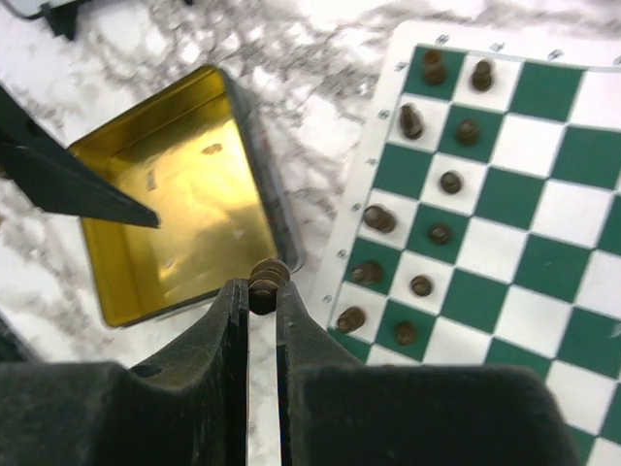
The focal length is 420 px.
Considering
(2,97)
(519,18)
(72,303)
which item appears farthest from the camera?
(72,303)

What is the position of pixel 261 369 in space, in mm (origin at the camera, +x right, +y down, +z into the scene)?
(-14, 38, 116)

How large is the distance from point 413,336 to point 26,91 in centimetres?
48.7

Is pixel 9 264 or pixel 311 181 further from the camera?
pixel 9 264

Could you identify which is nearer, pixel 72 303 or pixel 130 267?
pixel 130 267

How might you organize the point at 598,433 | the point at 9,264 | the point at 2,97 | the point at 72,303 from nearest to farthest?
the point at 2,97 → the point at 598,433 → the point at 72,303 → the point at 9,264

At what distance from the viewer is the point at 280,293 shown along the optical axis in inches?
4.95

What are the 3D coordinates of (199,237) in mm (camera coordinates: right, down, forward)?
(-100, 4, 372)

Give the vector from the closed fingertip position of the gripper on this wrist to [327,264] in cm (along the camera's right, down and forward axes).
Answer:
(2.9, 0.5, 18.7)

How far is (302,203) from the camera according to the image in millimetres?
344

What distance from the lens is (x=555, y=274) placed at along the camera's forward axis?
0.285 metres

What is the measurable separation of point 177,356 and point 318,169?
0.275 m

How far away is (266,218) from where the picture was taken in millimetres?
296

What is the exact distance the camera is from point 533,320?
0.945ft

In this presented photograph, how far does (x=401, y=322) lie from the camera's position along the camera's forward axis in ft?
1.029

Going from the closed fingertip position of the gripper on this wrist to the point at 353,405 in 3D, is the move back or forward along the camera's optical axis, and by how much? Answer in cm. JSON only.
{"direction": "back", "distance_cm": 11.6}

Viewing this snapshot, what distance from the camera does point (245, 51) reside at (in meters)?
0.368

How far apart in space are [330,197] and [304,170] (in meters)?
0.032

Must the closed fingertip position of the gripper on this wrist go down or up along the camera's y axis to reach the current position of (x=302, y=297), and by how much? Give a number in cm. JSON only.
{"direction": "down", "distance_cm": 3.2}

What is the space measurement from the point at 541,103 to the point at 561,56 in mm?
32

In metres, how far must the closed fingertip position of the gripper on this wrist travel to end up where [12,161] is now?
0.150

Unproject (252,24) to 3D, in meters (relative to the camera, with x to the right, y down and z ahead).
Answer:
(-0.051, -0.183, 0.367)

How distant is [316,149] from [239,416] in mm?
283

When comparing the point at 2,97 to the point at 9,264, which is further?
the point at 9,264

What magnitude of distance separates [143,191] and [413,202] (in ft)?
0.818

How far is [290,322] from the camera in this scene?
10.0 centimetres

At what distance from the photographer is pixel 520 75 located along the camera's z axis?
0.976ft
